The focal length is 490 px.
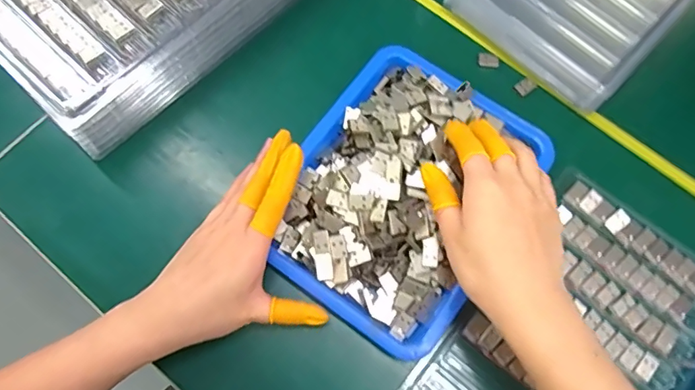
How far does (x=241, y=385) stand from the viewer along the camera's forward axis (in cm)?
37.4

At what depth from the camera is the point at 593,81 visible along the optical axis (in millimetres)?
418

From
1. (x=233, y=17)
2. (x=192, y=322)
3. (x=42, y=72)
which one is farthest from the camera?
(x=233, y=17)

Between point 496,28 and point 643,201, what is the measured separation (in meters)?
0.205

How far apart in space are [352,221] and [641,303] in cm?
23.4

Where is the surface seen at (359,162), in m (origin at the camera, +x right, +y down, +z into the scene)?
(0.009, -0.026, 0.388)

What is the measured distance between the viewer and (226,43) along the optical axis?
1.449 ft

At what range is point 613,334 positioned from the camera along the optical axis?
37.6cm

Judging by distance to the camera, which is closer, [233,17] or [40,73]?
[40,73]

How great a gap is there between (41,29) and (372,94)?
266 millimetres

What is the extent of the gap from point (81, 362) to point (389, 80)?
1.039 feet

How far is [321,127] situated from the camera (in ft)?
1.332

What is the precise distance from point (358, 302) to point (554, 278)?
5.94 inches

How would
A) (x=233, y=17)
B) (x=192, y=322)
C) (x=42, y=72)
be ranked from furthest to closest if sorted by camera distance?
1. (x=233, y=17)
2. (x=42, y=72)
3. (x=192, y=322)

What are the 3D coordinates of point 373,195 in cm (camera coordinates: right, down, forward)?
(1.9, 0.1, 37.2)

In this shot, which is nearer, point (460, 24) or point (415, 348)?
point (415, 348)

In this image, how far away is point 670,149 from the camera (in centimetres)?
55.1

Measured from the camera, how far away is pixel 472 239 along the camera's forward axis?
1.031 ft

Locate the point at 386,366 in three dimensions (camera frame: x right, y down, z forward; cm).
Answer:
(3.0, 13.3, 38.2)

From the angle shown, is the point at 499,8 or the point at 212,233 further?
the point at 499,8

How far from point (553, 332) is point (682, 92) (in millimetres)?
423

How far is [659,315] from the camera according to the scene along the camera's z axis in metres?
0.382

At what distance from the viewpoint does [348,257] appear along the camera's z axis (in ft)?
1.221
